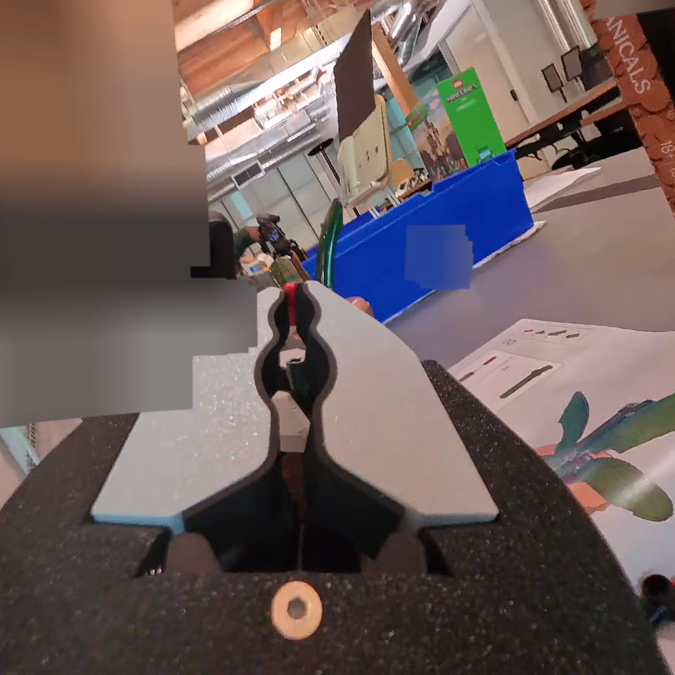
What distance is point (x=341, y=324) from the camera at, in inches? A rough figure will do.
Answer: About 4 inches.
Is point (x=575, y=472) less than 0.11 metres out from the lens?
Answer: no
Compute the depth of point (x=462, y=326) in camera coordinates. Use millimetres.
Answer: I'd estimate 389 millimetres.
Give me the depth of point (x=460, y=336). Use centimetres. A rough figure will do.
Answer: I'd estimate 37 centimetres.
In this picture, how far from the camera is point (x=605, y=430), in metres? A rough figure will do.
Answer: Approximately 0.19 metres.
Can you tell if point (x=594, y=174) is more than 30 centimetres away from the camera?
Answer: yes
